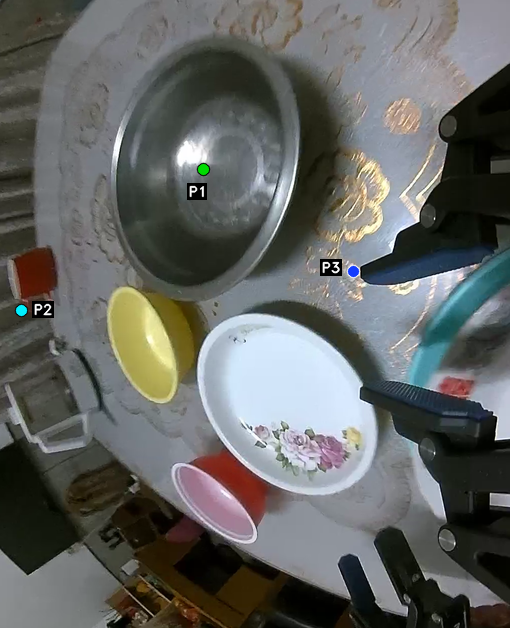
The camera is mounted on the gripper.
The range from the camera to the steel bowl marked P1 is 22.6 cm.
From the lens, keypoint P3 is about 17.9 cm away.
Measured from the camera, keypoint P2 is 133.3 cm away.
